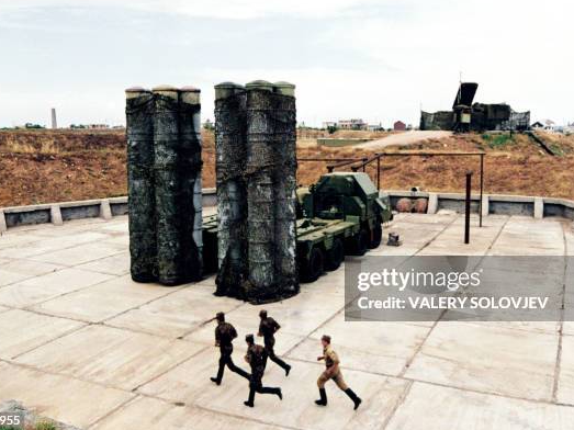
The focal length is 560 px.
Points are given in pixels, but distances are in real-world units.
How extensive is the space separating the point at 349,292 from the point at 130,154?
7.14 m

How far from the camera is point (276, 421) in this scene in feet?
27.5

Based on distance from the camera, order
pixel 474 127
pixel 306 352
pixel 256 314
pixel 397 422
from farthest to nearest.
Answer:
pixel 474 127
pixel 256 314
pixel 306 352
pixel 397 422

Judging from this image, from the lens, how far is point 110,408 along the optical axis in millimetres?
8830

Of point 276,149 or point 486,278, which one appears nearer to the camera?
point 276,149

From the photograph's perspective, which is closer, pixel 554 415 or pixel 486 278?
pixel 554 415

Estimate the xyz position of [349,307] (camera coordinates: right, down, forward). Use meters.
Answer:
(1.54, 2.28, 13.90)

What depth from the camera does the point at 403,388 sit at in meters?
9.45

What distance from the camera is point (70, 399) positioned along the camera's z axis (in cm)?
913

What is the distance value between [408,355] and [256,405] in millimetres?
3447

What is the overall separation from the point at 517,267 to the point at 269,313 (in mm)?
8794

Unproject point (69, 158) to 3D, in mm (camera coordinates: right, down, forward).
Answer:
(-13978, -3636, 36214)

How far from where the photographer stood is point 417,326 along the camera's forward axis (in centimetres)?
1262

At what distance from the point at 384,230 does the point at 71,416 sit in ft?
59.3

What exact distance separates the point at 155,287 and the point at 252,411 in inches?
300

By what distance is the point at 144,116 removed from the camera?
15325 millimetres

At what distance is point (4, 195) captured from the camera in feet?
96.6

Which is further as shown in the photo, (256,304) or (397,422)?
(256,304)

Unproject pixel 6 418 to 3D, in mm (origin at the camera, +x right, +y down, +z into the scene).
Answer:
(-3901, 2827, 7813)

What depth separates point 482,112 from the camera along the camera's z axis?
53716 millimetres

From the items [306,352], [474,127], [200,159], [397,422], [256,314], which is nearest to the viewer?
[397,422]

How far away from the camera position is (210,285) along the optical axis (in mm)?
15755

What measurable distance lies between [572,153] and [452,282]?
44.3m
